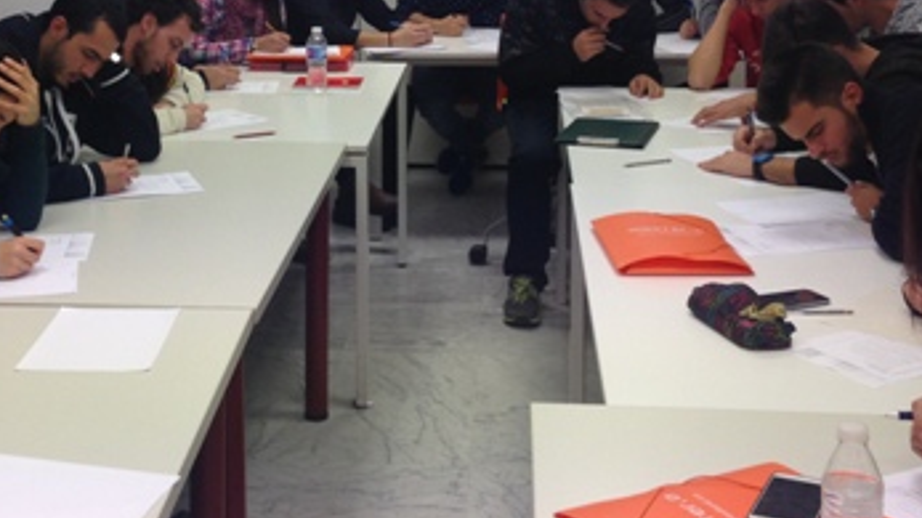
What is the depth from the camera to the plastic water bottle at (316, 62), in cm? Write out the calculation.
Edge pixels: (315, 26), (317, 91)
Physical size parallel to the image plane ≈ 19.8 cm
Size in pixels = √((317 − 315)² + (91 − 26)²) = 65 px
Focal length ≈ 1620 px
Distance = focal length × physical size / size in pixels = 1620 × 19.8 / 65 = 493.5 cm
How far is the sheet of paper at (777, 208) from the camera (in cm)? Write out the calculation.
Edge pixels: (717, 206), (851, 206)
Physical size parallel to the image plane ≈ 28.9 cm
Size in pixels = 851 − 717 = 134 px
Distance = focal length × physical size / size in pixels = 1620 × 28.9 / 134 = 349.4 cm
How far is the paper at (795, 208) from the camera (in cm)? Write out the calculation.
Edge pixels: (719, 209), (849, 201)
Physical size parallel to the image plane ≈ 28.1 cm
Size in pixels = √((849 − 719)² + (209 − 201)²) = 130 px
Distance = focal length × physical size / size in pixels = 1620 × 28.1 / 130 = 350.2 cm
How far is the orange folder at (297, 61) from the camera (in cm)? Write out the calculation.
Edge pixels: (247, 59), (355, 59)
Physical size parallel to the image plane ≈ 36.7 cm
Size in pixels = 355 − 247 = 108 px
Distance = focal length × physical size / size in pixels = 1620 × 36.7 / 108 = 550.5 cm
